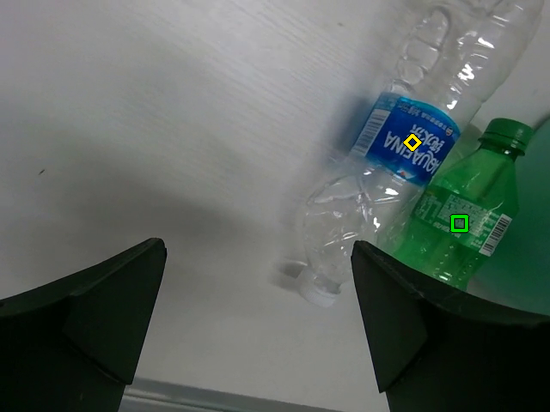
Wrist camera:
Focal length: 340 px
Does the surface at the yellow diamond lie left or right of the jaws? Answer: right
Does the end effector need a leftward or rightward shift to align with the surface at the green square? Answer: right
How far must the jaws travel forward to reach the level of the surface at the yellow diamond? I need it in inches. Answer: 3.0
